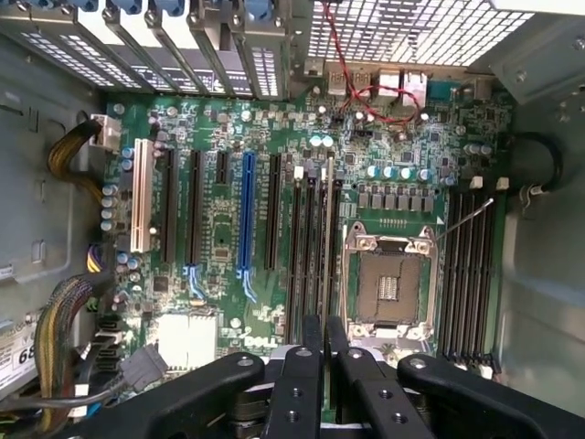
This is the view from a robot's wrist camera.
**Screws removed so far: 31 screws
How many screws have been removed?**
31 screws

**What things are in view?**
A green motherboard, a processor socket, memory slots, expansion slots, cable bundles, a red wire, a metal case and a black gripper.

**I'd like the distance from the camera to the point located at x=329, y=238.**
284 millimetres

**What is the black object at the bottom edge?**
A robot gripper

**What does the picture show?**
A black robot gripper is held over a green computer motherboard inside an open metal case.

